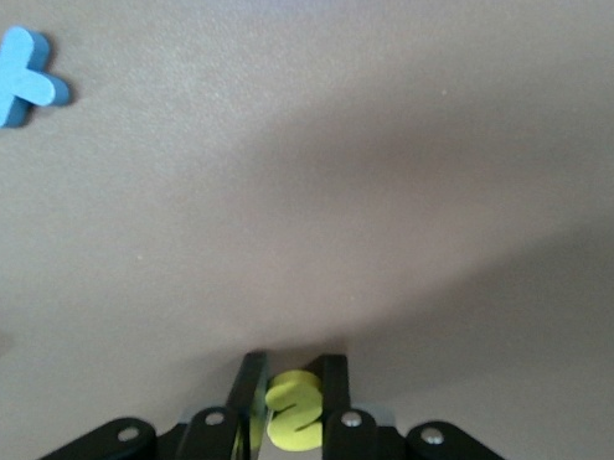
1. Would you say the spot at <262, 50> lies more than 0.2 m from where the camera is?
no
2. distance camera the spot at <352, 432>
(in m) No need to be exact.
Estimated at 0.11 m.
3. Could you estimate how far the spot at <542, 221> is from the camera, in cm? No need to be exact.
Roughly 14 cm.
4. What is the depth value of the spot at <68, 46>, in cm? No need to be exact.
About 14 cm.
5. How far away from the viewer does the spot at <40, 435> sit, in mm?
Somewhere near 175 mm.
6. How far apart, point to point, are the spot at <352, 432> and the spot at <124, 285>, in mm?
Straight line: 88 mm.
